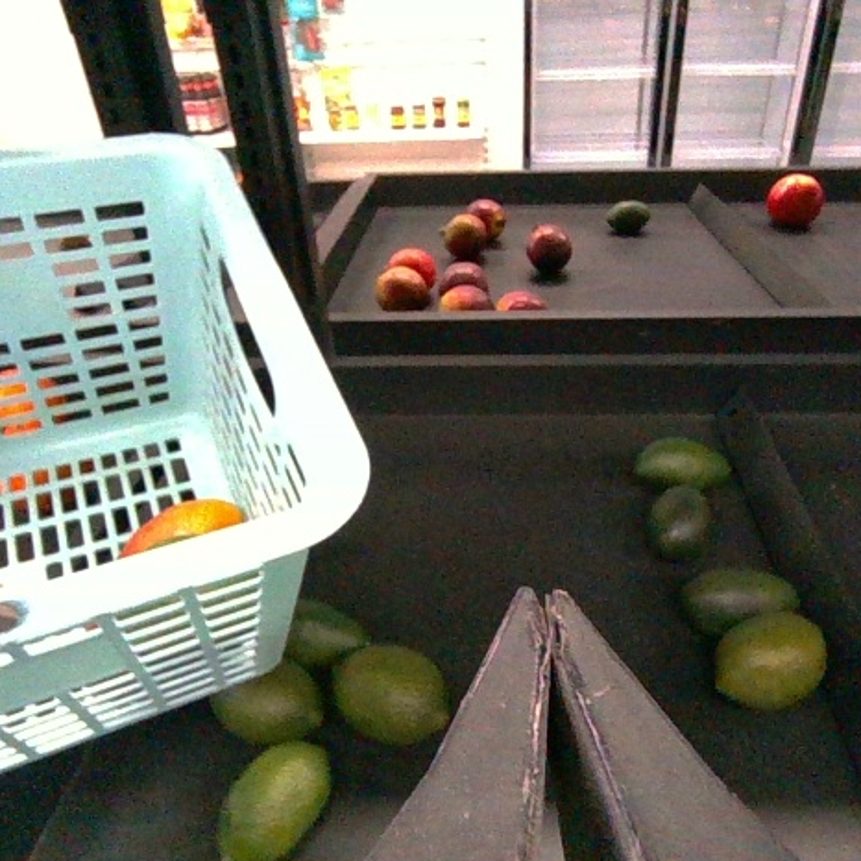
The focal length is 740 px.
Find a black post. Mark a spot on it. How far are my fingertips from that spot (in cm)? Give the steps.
Where the fingertips would meet: at (538, 617), depth ≈ 10.0 cm
Black post: at (121, 37), depth ≈ 76.7 cm
Ahead = object depth - fingertip depth = 76.7 - 10.0 = 66.7 cm
Right of the fingertips ≈ -38.7 cm
Down from the fingertips ≈ -45.9 cm
Distance = √(ahead² + right² + down²) = √(66.7² + (-38.7)² + (-45.9)²) = 89.7 cm
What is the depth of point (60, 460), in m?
0.479
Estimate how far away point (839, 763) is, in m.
0.511
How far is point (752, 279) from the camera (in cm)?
120.0
